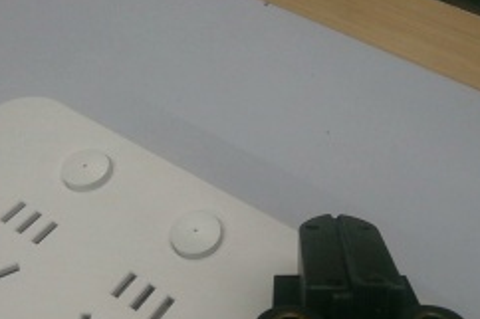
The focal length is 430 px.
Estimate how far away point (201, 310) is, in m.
0.108
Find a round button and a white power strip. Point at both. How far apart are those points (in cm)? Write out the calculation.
Round button: pixel (195, 232), depth ≈ 11.9 cm
White power strip: pixel (46, 256), depth ≈ 11.4 cm
Gap in the image plane ≈ 3.9 cm
Depth gap = 11.9 - 11.4 = 0.5 cm
Distance = √(gap in the image plane² + depth gap²) = √(3.9² + 0.5²) = 3.9 cm
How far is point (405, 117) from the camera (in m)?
0.192
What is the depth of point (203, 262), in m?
0.116
